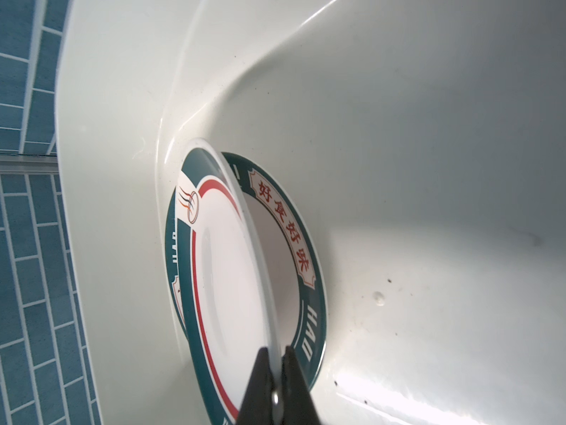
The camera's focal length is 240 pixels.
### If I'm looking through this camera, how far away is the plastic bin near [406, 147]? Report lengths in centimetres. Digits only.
10.7

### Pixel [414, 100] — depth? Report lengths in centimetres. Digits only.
10.4

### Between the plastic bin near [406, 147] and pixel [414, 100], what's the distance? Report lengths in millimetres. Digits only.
17

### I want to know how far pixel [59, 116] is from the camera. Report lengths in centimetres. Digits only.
16.9

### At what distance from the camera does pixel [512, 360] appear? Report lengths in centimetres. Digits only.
9.3

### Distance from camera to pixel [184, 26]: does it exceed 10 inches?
no

